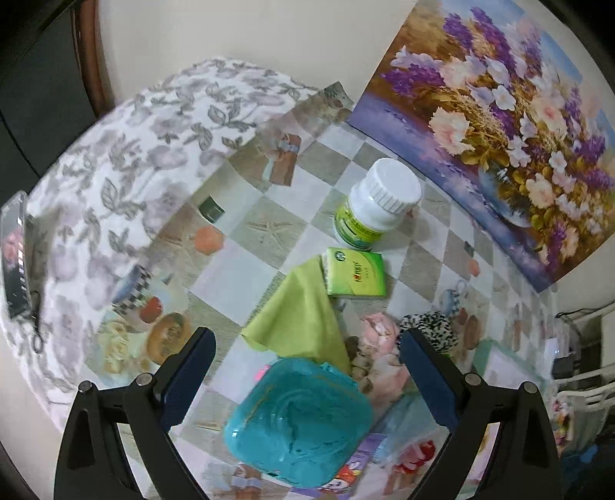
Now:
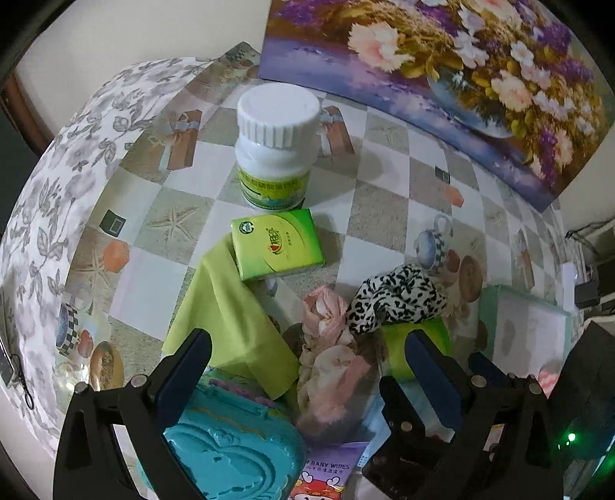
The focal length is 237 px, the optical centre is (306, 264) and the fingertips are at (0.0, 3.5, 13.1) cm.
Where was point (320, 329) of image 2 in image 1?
[380, 341]
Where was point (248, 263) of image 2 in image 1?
[337, 283]
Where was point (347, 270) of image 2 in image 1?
[394, 305]
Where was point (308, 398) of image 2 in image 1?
[370, 386]
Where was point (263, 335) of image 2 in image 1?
[335, 338]
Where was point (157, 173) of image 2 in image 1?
[260, 181]
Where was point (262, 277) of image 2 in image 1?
[339, 295]
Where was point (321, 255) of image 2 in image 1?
[384, 290]
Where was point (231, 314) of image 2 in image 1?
[317, 317]
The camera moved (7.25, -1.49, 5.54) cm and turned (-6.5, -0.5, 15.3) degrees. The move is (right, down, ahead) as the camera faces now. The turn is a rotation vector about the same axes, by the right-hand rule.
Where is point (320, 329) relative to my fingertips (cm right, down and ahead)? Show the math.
In image 1: (380, 341)
Lens distortion: too large to triangulate
Depth ~ 14.5 cm
Right of the camera = (x - centre x) * depth / focal length = (320 - 306) * 14.5 / 237 = 0.9 cm
Down from the camera = (y - centre y) * depth / focal length = (329 - 264) * 14.5 / 237 = 4.0 cm
From the fingertips = (right, down, depth) - fingertips = (0.9, 4.0, 14.5) - (0.0, 3.5, 13.1) = (0.9, 0.5, 1.4) cm
Between the fingers? maybe
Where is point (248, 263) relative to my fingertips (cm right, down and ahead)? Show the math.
In image 1: (337, 283)
Lens distortion: small
Without the rotation = (337, 283) rotated by (6.5, 0.5, -15.3) degrees = (339, 247)
Shift in x = 339 - 248 = 91 px
Pixels from centre = 339 - 306 = 33 px
Depth = (focal length * move right - pixels from centre * move ahead) / shift = (237 * 7.25 - 33 * 5.54) / 91 = (1718.25 - 182.82) / 91 = 1535.43 / 91 = 16.9 cm
Right of the camera = (x - centre x) * depth / focal length = (248 - 306) * 16.9 / 237 = -4.1 cm
Down from the camera = (y - centre y) * depth / focal length = (263 - 264) * 16.9 / 237 = -0.1 cm
From the fingertips = (right, down, depth) - fingertips = (-4.1, -0.1, 16.9) - (0.0, 3.5, 13.1) = (-4.1, -3.6, 3.8) cm
Between the fingers? no
